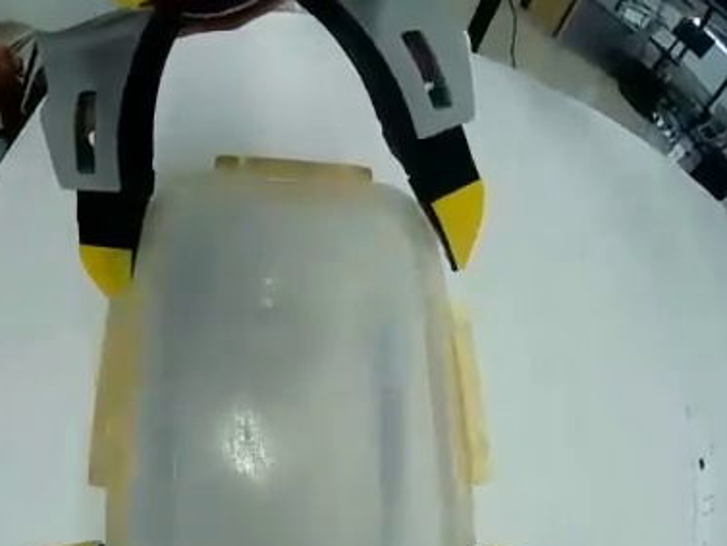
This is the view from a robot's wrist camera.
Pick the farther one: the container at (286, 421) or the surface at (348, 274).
the surface at (348, 274)
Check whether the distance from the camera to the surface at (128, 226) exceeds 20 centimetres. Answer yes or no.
no
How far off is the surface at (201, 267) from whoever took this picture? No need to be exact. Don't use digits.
sixteen centimetres
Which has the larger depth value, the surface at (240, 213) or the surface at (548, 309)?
the surface at (548, 309)
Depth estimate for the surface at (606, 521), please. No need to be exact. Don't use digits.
nineteen centimetres
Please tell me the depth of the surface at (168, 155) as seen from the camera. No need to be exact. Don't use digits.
twenty-four centimetres
